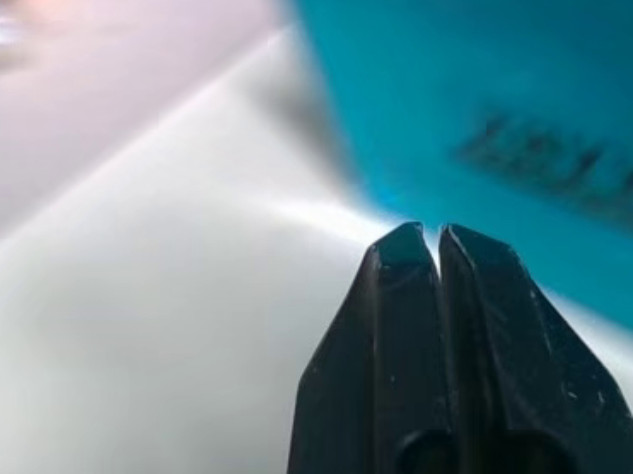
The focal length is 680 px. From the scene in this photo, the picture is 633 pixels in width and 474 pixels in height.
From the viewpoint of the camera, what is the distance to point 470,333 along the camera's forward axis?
0.07 m

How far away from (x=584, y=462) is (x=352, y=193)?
0.10 m

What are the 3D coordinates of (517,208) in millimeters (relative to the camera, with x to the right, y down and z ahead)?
(39, -5, 126)

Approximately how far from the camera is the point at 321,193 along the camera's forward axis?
0.16 m

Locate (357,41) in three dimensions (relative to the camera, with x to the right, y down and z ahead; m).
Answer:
(0.008, -0.036, 0.124)

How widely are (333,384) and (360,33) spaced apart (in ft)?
0.24

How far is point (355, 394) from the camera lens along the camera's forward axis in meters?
0.07

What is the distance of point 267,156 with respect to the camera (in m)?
0.17

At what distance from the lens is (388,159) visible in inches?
5.85

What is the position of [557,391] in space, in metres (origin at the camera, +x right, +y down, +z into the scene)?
(0.024, 0.015, 0.065)

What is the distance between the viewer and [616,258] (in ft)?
0.38

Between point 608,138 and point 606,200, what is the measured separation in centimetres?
1.4

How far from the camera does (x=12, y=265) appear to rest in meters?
0.18

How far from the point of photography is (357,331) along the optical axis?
0.246ft

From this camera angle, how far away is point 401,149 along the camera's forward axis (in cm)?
14.0
